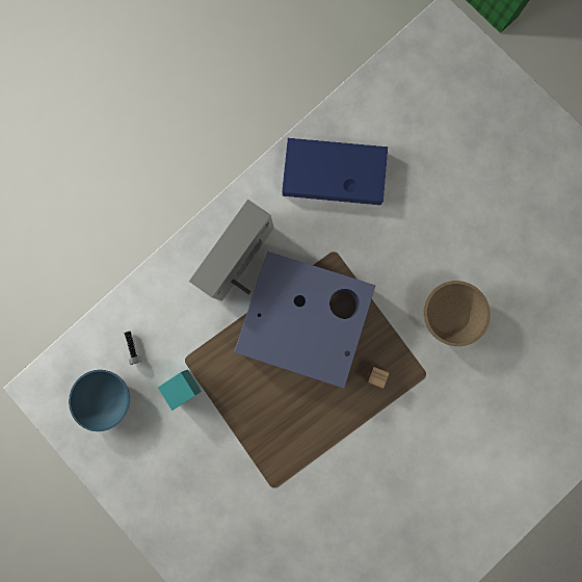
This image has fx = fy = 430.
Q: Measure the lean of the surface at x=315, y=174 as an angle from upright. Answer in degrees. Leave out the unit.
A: 90
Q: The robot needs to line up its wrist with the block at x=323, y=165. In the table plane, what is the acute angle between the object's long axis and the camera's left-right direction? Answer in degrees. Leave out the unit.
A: 6
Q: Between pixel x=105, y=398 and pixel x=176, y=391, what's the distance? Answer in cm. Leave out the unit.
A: 13.3
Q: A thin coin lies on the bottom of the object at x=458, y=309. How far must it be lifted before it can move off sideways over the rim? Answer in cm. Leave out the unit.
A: 2.9
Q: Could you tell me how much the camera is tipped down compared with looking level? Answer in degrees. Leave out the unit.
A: 85
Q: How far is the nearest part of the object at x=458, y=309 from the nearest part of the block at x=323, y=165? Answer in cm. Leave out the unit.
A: 16.2
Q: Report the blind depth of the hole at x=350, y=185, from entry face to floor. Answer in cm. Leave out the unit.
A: 0.5
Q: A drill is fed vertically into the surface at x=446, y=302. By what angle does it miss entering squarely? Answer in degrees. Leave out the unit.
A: 0
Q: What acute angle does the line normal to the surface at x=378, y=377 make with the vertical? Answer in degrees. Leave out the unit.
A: 0
